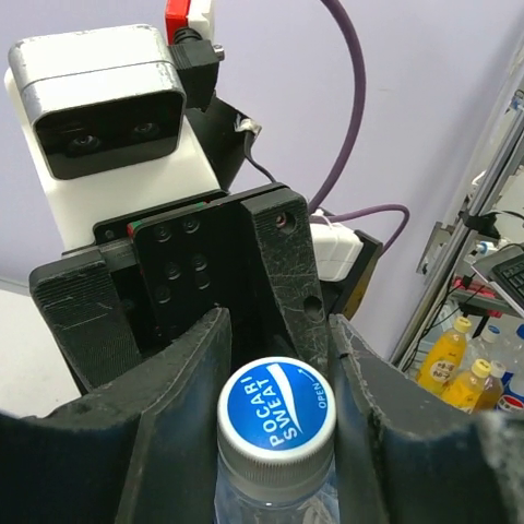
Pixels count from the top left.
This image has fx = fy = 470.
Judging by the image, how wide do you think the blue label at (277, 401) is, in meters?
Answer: 0.024 meters
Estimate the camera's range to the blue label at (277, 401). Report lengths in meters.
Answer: 0.114 meters
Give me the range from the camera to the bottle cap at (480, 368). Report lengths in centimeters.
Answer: 80.6 centimeters
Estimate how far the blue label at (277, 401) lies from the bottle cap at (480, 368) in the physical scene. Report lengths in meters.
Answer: 0.775 meters
